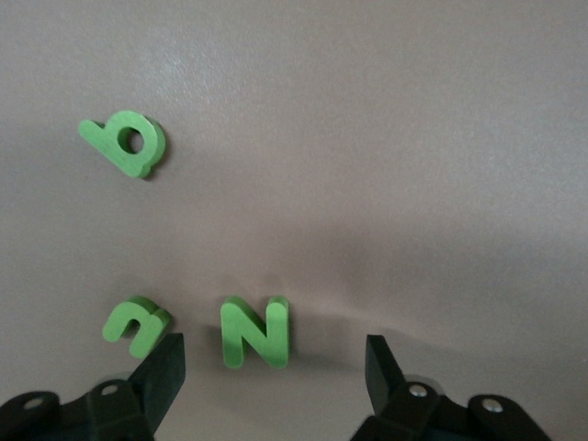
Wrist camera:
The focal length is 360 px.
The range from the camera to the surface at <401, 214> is 154 millimeters.
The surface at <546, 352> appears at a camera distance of 161 millimeters.
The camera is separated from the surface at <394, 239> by 156 millimeters.
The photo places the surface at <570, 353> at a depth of 160 millimeters.
